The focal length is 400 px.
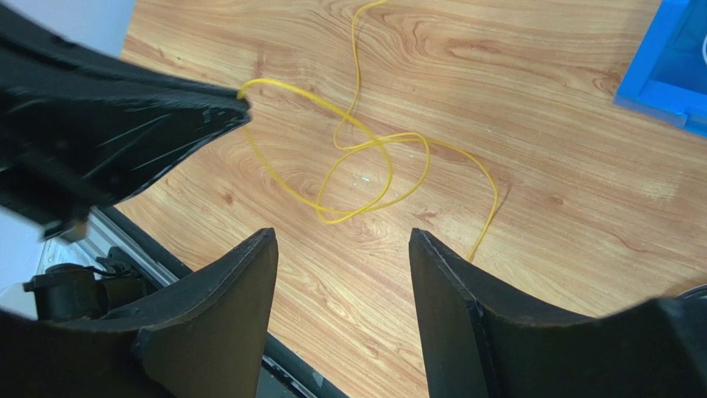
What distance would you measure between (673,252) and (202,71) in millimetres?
555

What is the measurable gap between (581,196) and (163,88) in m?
0.305

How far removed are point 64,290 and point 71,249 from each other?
29.2 cm

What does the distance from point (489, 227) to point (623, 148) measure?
0.116 metres

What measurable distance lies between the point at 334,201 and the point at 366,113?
10.0 centimetres

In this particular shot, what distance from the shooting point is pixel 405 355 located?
15.10 inches

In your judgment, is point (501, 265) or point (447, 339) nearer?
point (447, 339)

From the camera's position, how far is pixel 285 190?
0.464 metres

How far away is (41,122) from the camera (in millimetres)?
153

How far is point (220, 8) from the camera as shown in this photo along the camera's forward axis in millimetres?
532

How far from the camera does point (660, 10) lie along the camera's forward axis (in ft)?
0.688

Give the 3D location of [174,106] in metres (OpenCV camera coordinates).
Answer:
(-0.081, -0.041, 0.175)

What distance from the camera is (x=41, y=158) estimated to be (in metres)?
0.158

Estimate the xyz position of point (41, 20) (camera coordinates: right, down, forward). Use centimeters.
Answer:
(-48.6, -27.7, 59.3)

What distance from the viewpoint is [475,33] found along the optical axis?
1.189 ft

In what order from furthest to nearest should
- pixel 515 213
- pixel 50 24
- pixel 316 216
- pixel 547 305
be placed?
pixel 50 24 → pixel 316 216 → pixel 515 213 → pixel 547 305

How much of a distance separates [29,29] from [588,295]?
1.244 feet

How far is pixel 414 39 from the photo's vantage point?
0.392m

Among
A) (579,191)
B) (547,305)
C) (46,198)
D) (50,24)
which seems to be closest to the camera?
(547,305)

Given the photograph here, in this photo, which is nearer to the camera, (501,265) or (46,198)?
(46,198)

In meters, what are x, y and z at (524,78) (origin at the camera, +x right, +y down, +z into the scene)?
(0.147, -0.103, 0.341)

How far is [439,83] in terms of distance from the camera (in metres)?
0.378

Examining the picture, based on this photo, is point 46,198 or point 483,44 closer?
point 46,198
